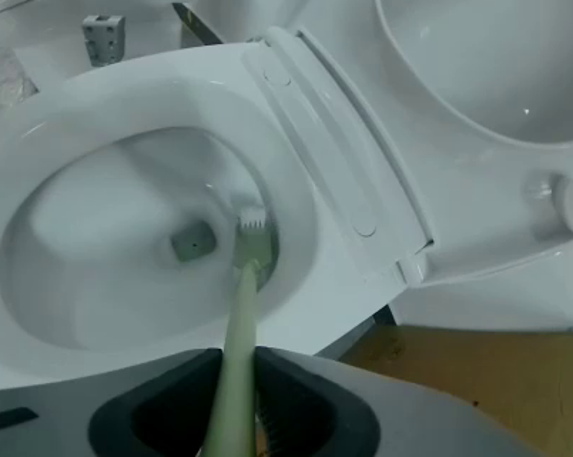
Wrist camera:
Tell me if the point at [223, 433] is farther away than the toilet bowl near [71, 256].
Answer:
no
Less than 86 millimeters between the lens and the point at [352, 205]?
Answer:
no
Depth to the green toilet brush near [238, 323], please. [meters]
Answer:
Somewhere near 0.114 meters.
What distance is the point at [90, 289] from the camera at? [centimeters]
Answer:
The point at [90, 289] sits about 22.1 centimeters away.
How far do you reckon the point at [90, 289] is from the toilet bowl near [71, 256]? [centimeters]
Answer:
roughly 5.6 centimeters
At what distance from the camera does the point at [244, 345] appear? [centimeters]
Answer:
Maybe 10.3 centimeters.
